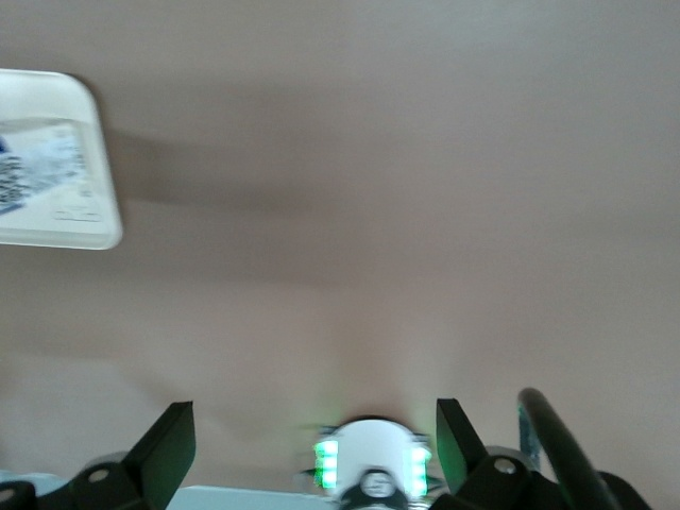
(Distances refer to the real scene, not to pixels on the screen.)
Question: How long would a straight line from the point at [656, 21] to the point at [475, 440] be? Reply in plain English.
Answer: The distance separating the point at [656, 21] and the point at [475, 440] is roughly 49.1 cm.

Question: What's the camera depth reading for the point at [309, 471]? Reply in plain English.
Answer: The camera sees the point at [309, 471] at a depth of 77.1 cm.

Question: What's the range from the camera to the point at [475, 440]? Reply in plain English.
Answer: The estimated depth of the point at [475, 440] from the camera is 11.8 cm.

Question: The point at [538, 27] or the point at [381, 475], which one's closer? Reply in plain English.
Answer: Depth-wise, of the point at [381, 475] and the point at [538, 27], the nearer is the point at [538, 27].

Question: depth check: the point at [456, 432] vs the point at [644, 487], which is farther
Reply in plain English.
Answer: Comparing how far the point at [456, 432] and the point at [644, 487] are from the camera, the farther is the point at [644, 487].

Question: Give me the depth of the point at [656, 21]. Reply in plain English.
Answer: In camera coordinates, the point at [656, 21] has a depth of 40.8 cm.

